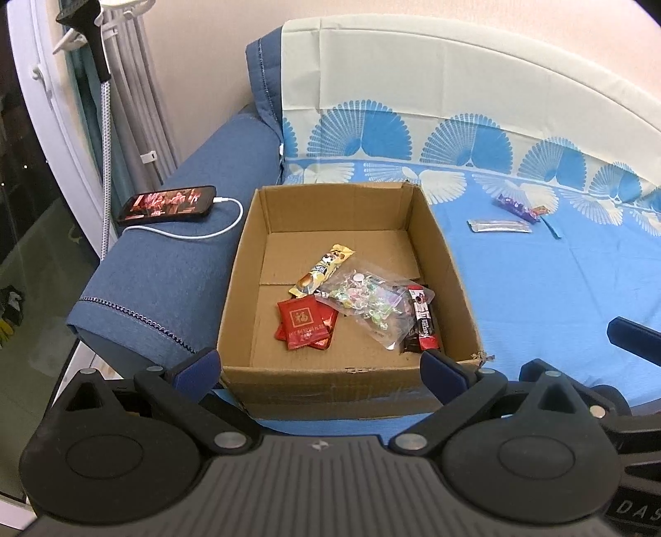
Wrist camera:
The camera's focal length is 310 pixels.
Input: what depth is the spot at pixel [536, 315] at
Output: 0.442m.
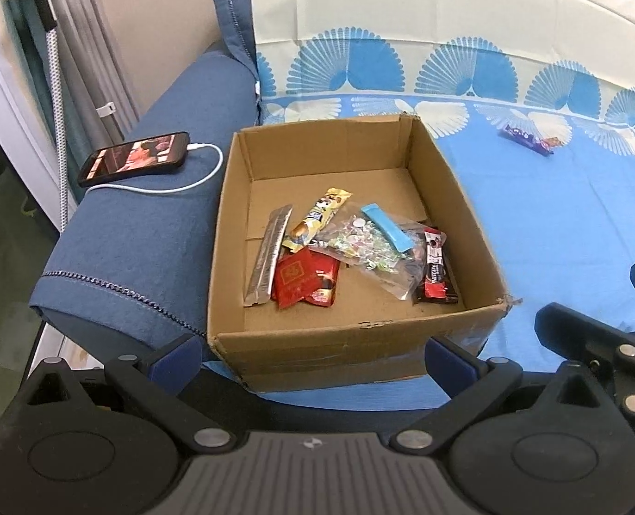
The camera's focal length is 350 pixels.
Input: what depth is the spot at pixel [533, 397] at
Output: 0.078m.
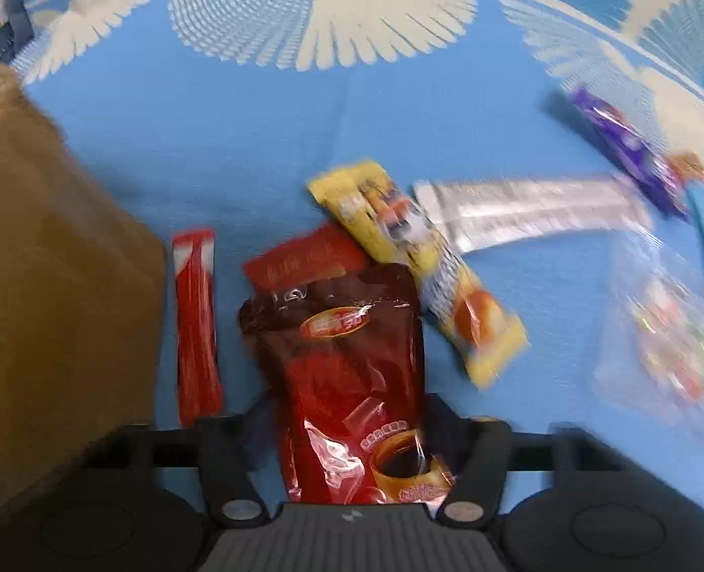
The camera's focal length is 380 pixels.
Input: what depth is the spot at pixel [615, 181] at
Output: 0.194m.
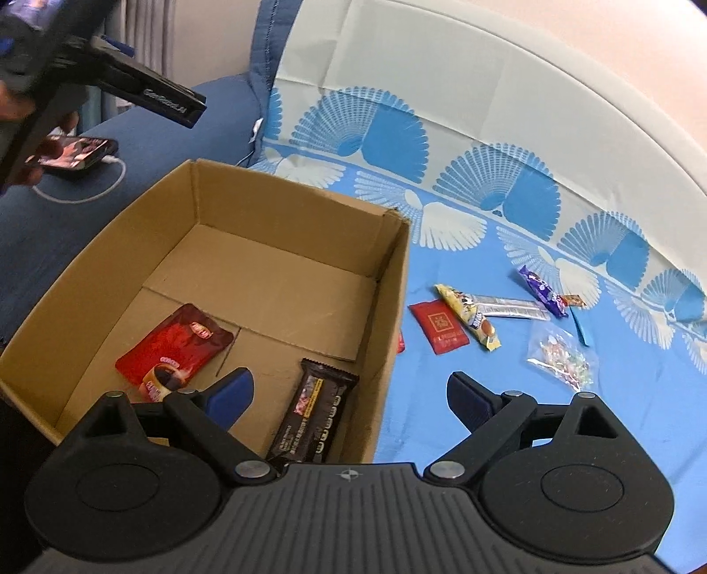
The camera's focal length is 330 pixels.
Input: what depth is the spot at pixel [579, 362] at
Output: 0.427m.
